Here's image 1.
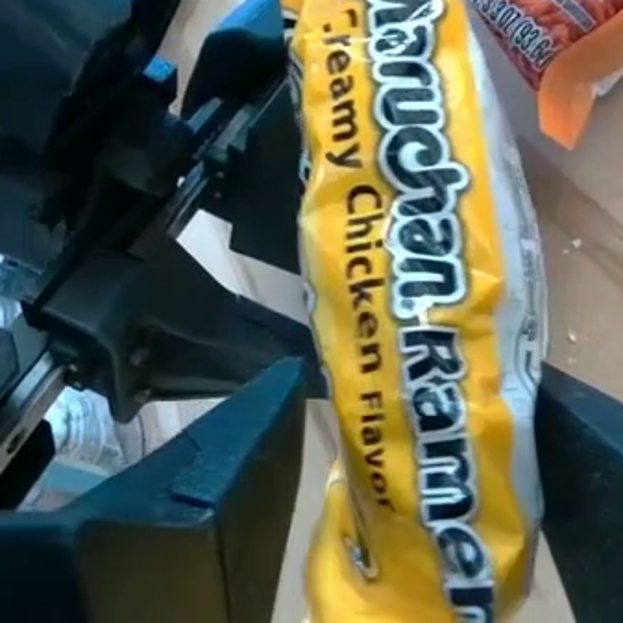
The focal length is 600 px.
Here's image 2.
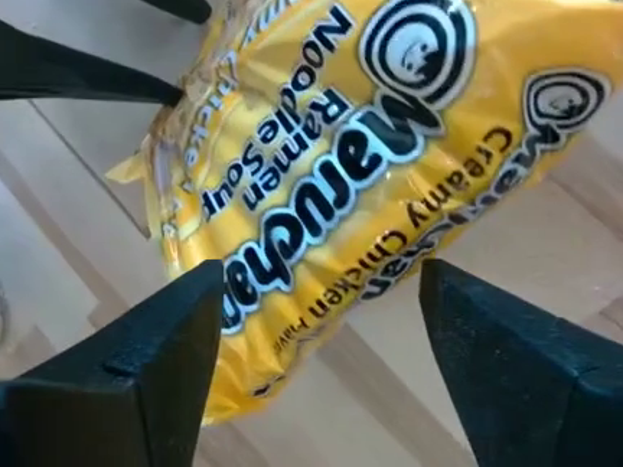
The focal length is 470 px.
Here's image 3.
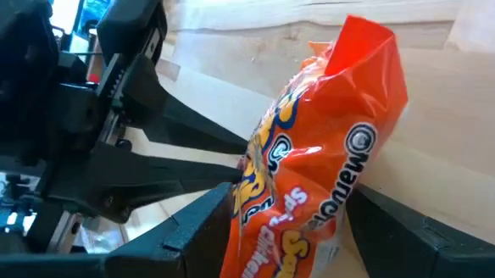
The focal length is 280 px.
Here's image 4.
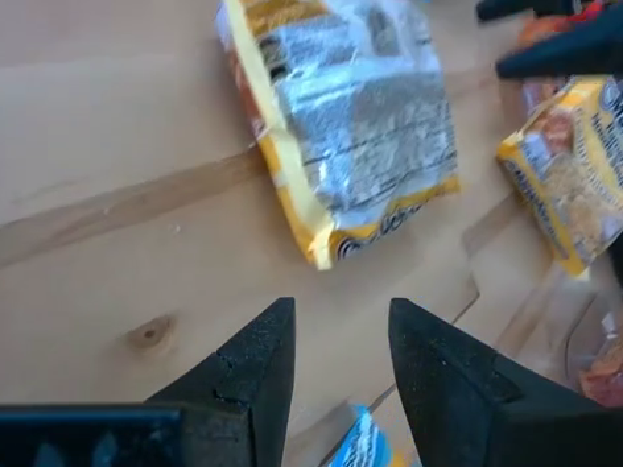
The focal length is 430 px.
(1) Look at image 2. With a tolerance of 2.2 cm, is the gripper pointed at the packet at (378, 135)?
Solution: nope
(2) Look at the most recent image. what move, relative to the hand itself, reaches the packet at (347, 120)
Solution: right by 0.6 cm, then up by 4.3 cm, then forward by 7.7 cm
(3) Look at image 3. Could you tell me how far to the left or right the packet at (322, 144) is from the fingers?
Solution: right by 0.6 cm
